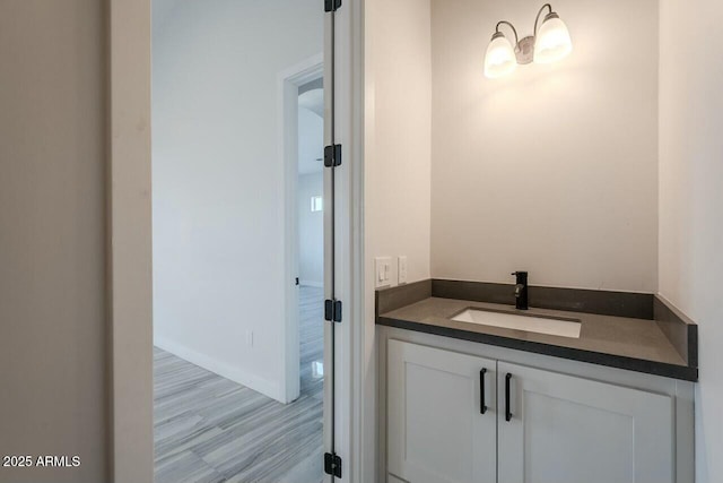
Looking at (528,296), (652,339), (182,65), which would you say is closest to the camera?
(652,339)

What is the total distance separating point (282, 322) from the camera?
85.7 inches

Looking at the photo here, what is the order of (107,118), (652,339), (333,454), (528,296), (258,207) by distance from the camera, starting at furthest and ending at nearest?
(258,207) → (528,296) → (333,454) → (652,339) → (107,118)

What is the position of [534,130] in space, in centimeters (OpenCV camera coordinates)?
(85, -54, 153)

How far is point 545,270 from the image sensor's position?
59.9 inches

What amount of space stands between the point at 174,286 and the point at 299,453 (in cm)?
220

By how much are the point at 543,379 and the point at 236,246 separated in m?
2.22

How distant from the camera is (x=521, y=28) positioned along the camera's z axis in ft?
5.19

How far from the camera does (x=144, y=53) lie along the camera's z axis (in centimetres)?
53

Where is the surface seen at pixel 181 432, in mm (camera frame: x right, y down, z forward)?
(-1086, 1150, 1879)

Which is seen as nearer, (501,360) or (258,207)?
(501,360)

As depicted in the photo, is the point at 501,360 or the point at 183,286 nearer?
the point at 501,360

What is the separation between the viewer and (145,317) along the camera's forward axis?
1.74 ft

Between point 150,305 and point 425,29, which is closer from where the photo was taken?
point 150,305

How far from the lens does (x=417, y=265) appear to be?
1695 mm

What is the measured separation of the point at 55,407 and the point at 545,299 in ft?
5.55

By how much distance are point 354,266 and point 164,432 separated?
1680 mm

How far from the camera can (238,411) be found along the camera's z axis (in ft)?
6.91

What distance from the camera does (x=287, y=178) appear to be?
2.15 meters

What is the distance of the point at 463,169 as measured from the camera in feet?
5.69

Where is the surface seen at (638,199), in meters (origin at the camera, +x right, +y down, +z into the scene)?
(1.17, -0.18, 1.32)

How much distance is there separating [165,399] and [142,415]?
217 cm

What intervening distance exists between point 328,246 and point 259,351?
1465 mm
